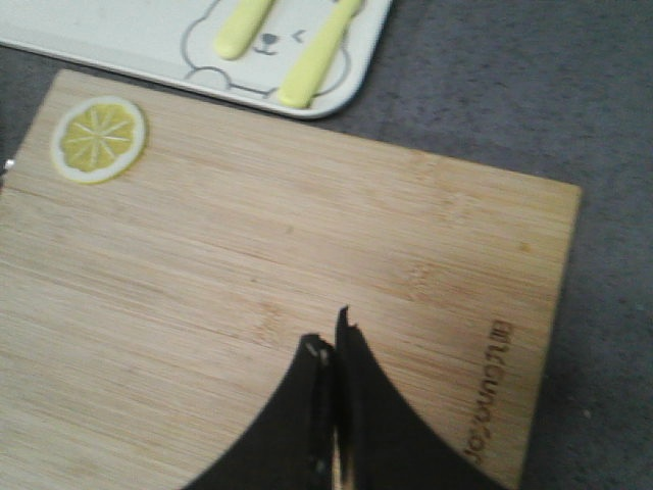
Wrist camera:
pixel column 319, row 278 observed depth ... 275mm
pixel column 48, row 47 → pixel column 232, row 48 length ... 124mm
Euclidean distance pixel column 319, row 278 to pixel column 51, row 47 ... 241mm
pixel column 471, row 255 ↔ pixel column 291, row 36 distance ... 187mm
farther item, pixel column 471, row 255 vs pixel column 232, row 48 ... pixel column 232, row 48
